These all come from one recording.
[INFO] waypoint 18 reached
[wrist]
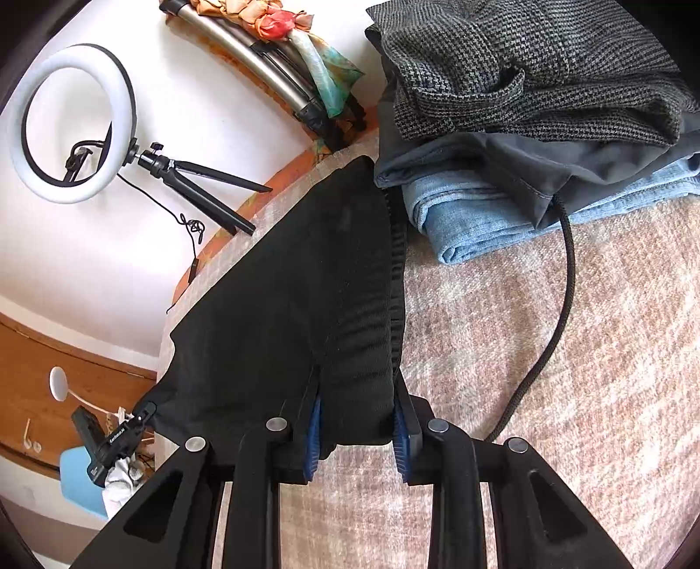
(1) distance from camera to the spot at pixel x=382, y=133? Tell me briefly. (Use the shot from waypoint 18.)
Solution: Roughly 15.9 cm from the viewpoint.
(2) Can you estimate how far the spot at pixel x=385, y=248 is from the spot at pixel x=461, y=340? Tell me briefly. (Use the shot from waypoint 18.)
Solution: approx 6.7 cm
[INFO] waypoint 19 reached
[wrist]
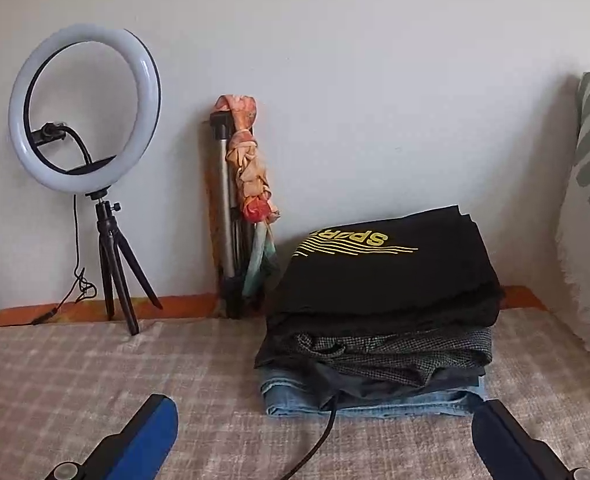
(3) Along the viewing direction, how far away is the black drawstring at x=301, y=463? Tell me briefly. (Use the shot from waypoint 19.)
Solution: Around 28.5 cm.
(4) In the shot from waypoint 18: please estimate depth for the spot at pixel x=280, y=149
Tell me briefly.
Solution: About 34.7 cm from the camera.
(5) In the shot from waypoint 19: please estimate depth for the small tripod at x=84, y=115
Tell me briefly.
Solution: 49.7 cm from the camera.
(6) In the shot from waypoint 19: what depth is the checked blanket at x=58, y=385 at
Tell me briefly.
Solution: It's about 39.5 cm away.
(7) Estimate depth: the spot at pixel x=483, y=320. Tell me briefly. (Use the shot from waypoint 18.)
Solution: 12.7 cm.
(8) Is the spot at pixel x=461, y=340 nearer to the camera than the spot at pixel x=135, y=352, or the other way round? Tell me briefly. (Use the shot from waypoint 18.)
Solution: The spot at pixel x=461, y=340, by the look of it.
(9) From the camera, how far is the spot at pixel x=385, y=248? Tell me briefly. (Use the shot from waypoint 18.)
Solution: 15.3 cm from the camera.
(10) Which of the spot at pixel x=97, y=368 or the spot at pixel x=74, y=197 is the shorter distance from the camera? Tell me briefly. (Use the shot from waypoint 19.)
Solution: Closer: the spot at pixel x=97, y=368
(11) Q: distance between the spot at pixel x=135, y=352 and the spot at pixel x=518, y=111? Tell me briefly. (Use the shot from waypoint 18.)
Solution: 208.0 cm or so.
